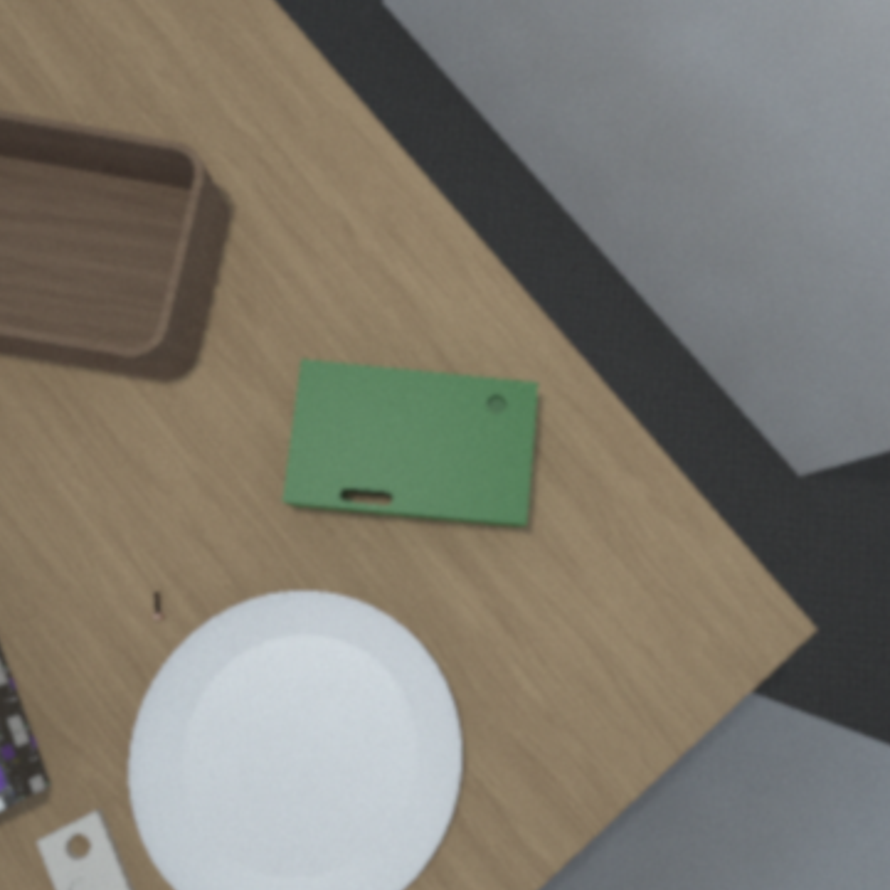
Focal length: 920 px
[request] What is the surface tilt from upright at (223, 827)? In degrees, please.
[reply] 90
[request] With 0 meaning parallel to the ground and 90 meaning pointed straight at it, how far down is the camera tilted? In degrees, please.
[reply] 82
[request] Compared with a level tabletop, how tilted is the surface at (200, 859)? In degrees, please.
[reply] 26
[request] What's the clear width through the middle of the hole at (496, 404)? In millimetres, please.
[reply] 17
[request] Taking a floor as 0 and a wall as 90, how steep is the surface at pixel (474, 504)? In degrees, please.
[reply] 0
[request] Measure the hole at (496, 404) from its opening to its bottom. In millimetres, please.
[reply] 11
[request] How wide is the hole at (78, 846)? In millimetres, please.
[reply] 20
